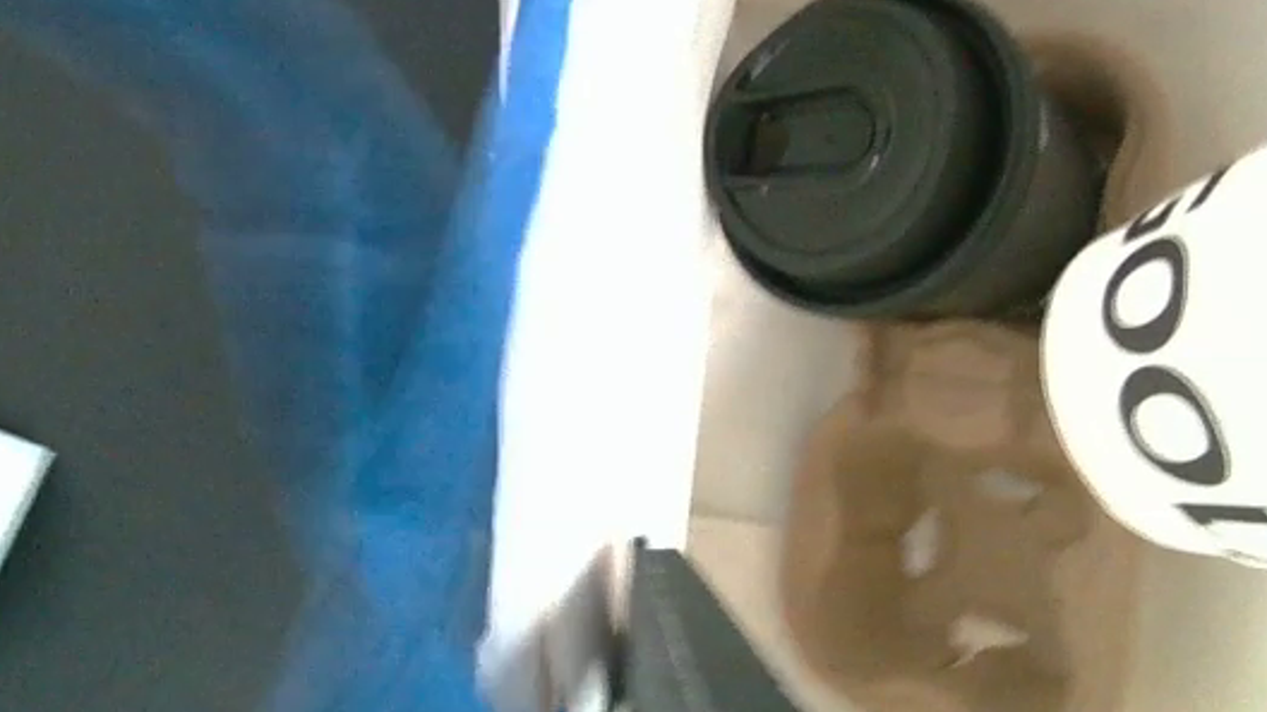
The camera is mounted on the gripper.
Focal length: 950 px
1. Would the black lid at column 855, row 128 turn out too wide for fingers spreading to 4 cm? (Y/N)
Y
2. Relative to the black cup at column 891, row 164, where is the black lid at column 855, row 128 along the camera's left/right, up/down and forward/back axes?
left by 0.6 cm, up by 1.0 cm, forward by 0.9 cm
